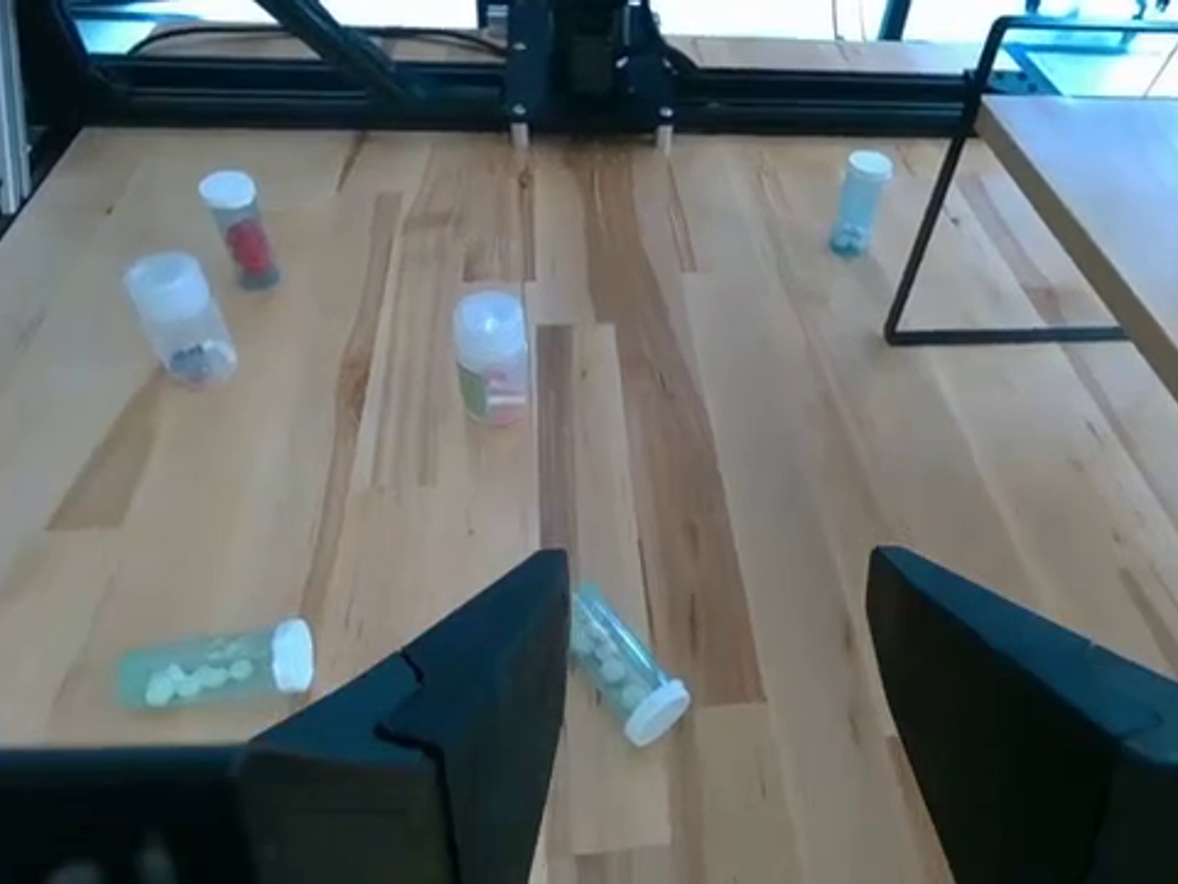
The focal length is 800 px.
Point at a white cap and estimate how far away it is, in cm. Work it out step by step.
Position in the image: (666, 703)
Endpoints: (629, 740), (683, 686)
Size in the image = √((683 − 629)² + (740 − 686)²) = 76 px
Real size ≈ 2.7 cm
Depth = focal length × real size ÷ size in the image = 800 × 2.7 ÷ 76 = 28.4 cm
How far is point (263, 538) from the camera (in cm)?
34.4
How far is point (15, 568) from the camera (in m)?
0.324
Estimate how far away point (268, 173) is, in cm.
52.6
